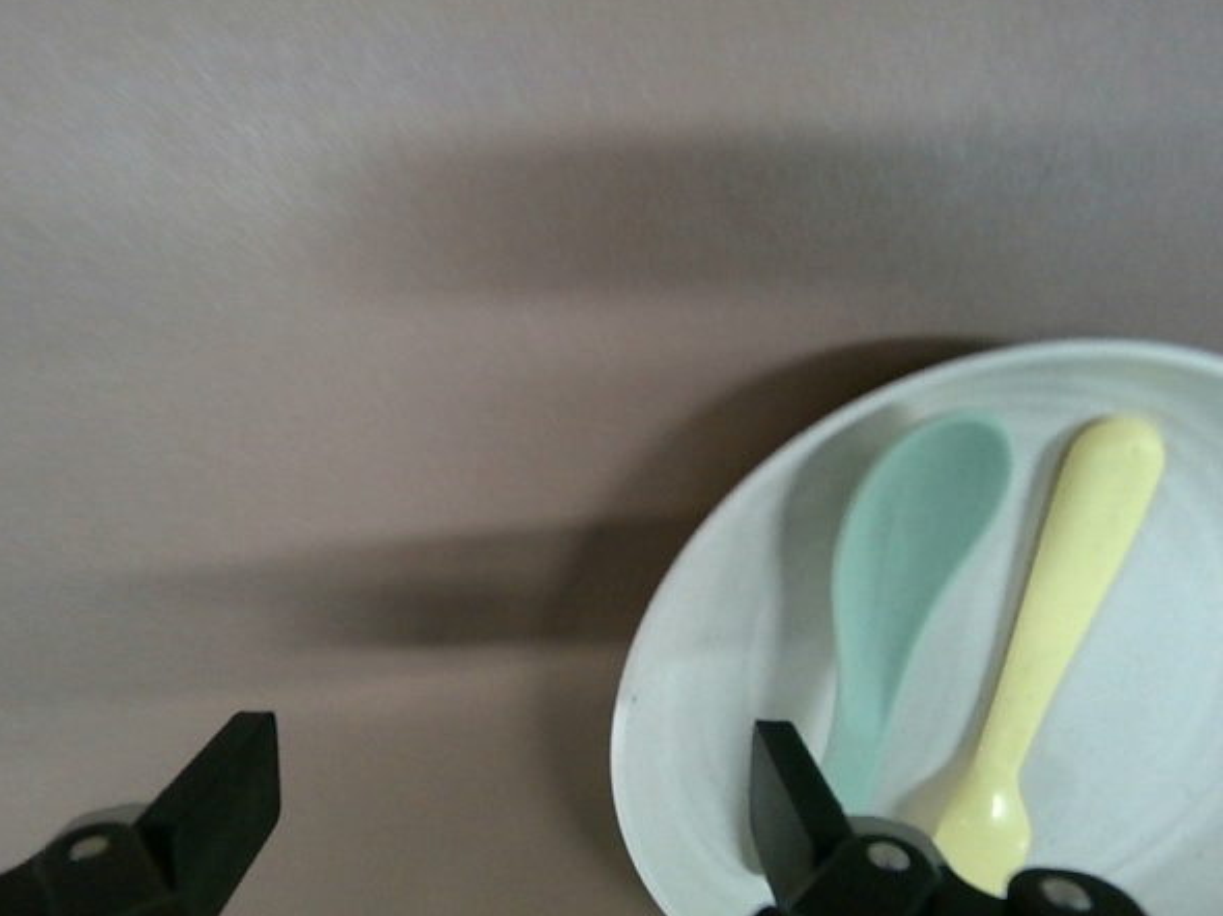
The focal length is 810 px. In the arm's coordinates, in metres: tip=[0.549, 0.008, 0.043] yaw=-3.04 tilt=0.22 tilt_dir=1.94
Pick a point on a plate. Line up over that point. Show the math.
Plate: pixel (732, 649)
Spot straight below the gripper: (515, 644)
Offset right in the image ≈ 0.058 m
Offset up in the image ≈ -0.004 m
Image right, in the arm's axes = (cos(yaw), sin(yaw)) = (cos(-3.04), sin(-3.04)) = (-0.995, -0.101)
Image up, in the arm's axes = (-sin(yaw), cos(yaw)) = (0.101, -0.995)
Move = offset right × image right + offset up × image up = 0.058 × (-0.995, -0.101) + (-0.004) × (0.101, -0.995) = (-0.058, -0.002) m
Goal = tip + move = (0.549, 0.008) + (-0.058, -0.002) = (0.491, 0.006) m
Distance to move = √((-0.058)² + (-0.002)²) = 0.058 m
Lined up before moving (within 0.02 m)? 0.058 ≥ 0.02, so no
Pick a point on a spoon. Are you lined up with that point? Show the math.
Spoon: pixel (1110, 473)
Spot straight below the gripper: (515, 644)
Offset right in the image ≈ 0.147 m
Offset up in the image ≈ 0.044 m
Image right, in the arm's axes = (cos(yaw), sin(yaw)) = (cos(-3.04), sin(-3.04)) = (-0.995, -0.101)
Image up, in the arm's axes = (-sin(yaw), cos(yaw)) = (0.101, -0.995)
Move = offset right × image right + offset up × image up = 0.147 × (-0.995, -0.101) + 0.044 × (0.101, -0.995) = (-0.142, -0.059) m
Goal = tip + move = (0.549, 0.008) + (-0.142, -0.059) = (0.407, -0.051) m
Distance to move = √((-0.142)² + (-0.059)²) = 0.154 m
Lined up (within 0.02 m)? 0.154 ≥ 0.02, so no
